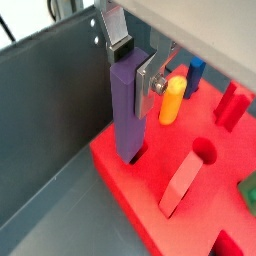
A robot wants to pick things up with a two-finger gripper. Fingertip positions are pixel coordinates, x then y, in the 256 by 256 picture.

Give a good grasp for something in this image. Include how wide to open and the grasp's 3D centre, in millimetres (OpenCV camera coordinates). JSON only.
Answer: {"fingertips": [[164, 173], [192, 204]], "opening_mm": 38, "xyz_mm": [60, 52, 177]}

